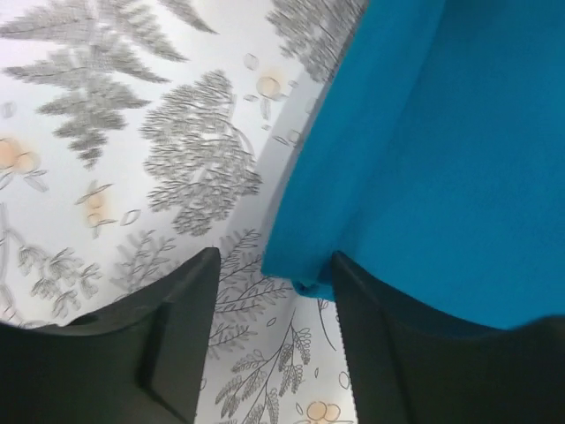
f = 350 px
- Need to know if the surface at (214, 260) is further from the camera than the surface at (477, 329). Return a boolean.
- true
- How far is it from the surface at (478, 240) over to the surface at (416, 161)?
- 4.6cm
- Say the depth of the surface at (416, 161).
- 15.5cm
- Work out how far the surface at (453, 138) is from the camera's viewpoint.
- 15.4cm
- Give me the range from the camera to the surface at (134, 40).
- 15.3cm
